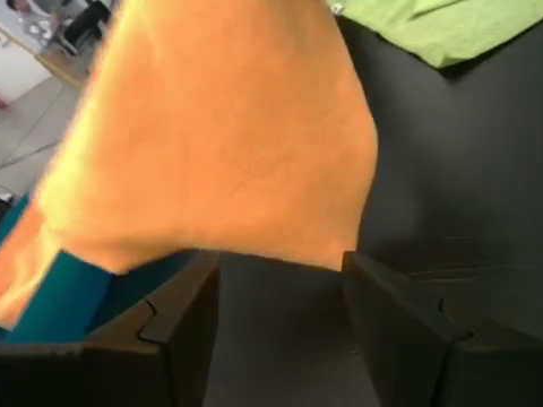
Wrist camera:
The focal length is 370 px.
- Please give distance of point x=29, y=179 from point x=341, y=358. Answer in millimeters.
- 3810 millimetres.
- Please give distance of point x=536, y=253 from point x=253, y=91. Answer in millimeters.
- 166 millimetres.
- Please give distance of point x=145, y=172 from point x=241, y=129. Answer in millimeters.
- 48 millimetres.
- how far away is point x=536, y=253 from the camera in this shot
Answer in millimeters.
- 194 millimetres.
- i need the depth for point x=145, y=172
Answer in millimeters.
- 164 millimetres.
